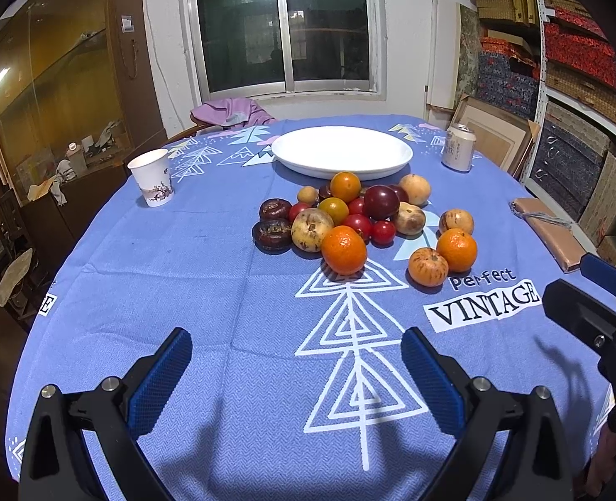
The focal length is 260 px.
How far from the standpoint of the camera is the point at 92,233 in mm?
319

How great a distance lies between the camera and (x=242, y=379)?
0.169 m

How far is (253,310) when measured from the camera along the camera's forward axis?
0.220 metres

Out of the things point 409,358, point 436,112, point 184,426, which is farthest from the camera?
point 436,112

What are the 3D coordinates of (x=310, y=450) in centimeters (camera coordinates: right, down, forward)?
(0.3, 13.0, 12.9)

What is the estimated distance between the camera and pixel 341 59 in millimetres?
1273

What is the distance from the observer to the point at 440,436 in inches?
4.94

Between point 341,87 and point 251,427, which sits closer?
point 251,427

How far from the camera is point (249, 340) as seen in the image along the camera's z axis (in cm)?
19.6

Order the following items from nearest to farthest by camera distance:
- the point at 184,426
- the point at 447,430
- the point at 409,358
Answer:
1. the point at 447,430
2. the point at 409,358
3. the point at 184,426

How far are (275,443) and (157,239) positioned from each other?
11.40 inches

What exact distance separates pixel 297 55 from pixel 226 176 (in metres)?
1.324

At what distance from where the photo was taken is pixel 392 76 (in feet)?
4.102

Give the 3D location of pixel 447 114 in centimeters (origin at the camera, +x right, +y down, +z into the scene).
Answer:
(95.7, -92.9, 137.4)

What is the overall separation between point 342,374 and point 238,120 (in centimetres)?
121.7

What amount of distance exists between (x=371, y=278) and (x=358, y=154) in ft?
1.029

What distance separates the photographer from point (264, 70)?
4.230 feet

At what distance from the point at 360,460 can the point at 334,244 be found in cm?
17.7

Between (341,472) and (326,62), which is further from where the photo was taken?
(326,62)

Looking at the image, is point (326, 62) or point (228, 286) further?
point (326, 62)

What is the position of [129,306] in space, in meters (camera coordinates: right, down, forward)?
(-0.188, 0.058, 0.218)

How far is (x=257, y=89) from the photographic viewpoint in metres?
1.357

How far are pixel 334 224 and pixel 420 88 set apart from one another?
159.6 centimetres
